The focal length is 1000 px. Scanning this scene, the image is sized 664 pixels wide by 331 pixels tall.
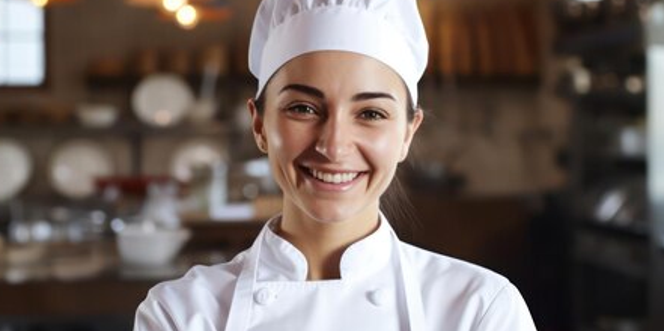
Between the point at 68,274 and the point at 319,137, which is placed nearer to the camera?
the point at 319,137

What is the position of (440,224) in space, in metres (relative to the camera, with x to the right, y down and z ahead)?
(0.80, 0.44, 7.39)

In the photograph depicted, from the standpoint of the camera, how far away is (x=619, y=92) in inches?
228

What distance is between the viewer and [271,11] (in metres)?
1.42

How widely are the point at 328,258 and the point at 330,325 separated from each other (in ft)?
0.39

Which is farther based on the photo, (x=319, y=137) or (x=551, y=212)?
(x=551, y=212)

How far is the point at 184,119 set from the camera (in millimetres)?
7452

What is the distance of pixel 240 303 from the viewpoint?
138 centimetres

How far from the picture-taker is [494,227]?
741 cm

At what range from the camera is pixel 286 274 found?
1.42 metres

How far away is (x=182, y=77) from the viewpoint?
25.4ft

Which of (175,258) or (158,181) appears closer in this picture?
(175,258)

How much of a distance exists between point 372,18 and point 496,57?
6.81 m

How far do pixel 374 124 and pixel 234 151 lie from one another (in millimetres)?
6466

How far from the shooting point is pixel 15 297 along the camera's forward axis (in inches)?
116

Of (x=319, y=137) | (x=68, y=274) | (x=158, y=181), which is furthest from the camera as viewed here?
(x=158, y=181)

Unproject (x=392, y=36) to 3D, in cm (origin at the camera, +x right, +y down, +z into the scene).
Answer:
(8, -18, 138)

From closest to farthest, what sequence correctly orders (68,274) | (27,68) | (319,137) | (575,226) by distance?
(319,137) → (68,274) → (575,226) → (27,68)

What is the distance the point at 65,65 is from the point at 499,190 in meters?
3.64

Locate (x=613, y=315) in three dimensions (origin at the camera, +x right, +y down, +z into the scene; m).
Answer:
(1.77, 0.94, 6.31)

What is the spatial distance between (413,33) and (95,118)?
20.0 ft

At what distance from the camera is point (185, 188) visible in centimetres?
614

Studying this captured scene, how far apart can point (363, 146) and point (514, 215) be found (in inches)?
244
